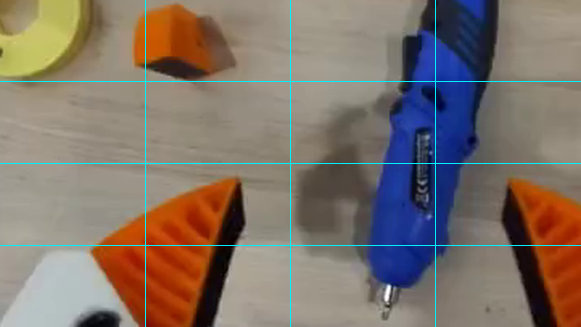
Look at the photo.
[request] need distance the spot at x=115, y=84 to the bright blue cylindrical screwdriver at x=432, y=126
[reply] roughly 8.3 in
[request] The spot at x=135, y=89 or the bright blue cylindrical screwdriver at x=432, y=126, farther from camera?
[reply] the spot at x=135, y=89
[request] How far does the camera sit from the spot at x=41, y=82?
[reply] roughly 16.1 in
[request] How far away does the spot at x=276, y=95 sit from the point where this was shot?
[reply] roughly 15.4 in
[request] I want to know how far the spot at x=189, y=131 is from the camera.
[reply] roughly 15.7 in
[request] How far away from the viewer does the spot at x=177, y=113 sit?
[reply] roughly 15.7 in
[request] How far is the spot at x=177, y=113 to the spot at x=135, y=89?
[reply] roughly 1.3 in
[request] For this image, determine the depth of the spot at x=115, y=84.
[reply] roughly 15.9 in
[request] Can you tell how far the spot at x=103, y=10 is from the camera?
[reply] roughly 15.8 in
